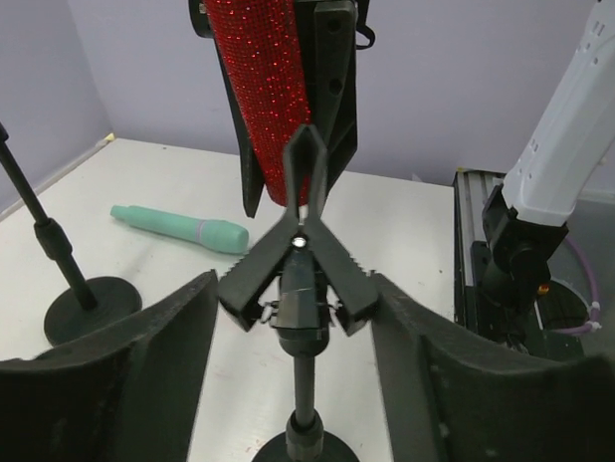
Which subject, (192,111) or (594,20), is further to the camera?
(192,111)

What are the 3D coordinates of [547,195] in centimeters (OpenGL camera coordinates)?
(23.3, 3.4, -37.4)

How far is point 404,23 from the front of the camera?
1.969ft

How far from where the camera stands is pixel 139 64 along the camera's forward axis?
2.470 feet

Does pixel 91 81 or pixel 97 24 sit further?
pixel 91 81

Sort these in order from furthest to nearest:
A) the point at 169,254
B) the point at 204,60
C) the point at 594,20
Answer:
the point at 204,60 > the point at 169,254 > the point at 594,20

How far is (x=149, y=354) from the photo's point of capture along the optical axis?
0.088 metres

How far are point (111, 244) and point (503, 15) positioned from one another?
0.667 meters

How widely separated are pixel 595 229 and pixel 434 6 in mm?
425

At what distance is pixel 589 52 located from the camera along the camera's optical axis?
1.025 feet

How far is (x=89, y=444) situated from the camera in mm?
66

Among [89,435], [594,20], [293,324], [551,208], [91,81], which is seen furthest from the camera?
[91,81]

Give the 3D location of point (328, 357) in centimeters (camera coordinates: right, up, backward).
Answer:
(2.4, -14.3, -43.7)

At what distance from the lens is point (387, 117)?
70.4cm

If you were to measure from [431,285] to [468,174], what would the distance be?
30.0 cm

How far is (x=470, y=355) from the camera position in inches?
2.84

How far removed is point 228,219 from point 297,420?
430 mm

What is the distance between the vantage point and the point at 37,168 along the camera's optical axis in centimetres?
70.5

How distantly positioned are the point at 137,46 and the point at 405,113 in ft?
1.683

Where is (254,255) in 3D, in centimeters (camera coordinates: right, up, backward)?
(-1.8, -0.8, -13.5)

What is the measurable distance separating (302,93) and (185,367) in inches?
5.86

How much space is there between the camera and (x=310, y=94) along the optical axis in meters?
0.237
